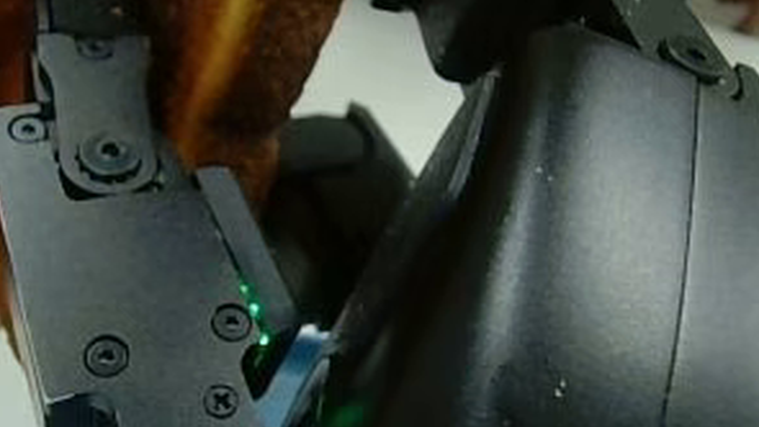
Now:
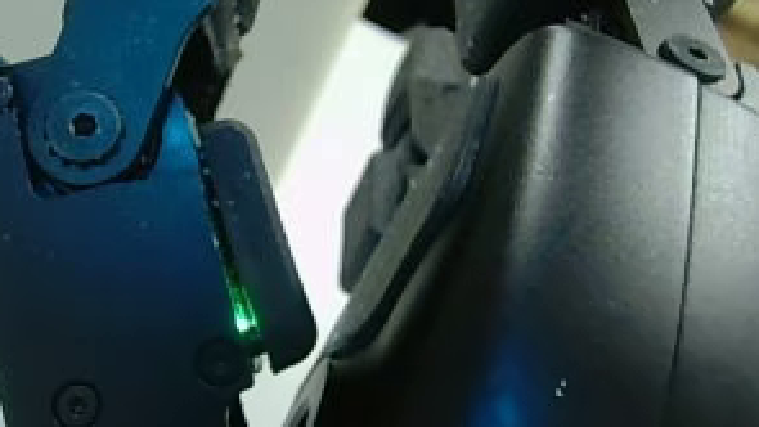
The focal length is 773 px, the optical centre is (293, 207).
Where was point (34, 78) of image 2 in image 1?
on the gripper
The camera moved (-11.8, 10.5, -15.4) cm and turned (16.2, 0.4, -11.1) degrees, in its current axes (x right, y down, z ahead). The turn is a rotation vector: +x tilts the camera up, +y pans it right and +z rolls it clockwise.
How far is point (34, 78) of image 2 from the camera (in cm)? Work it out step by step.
Same point in image 1: it moves with the camera, so can't triangulate
Depth by eye ≈ 6.9 cm
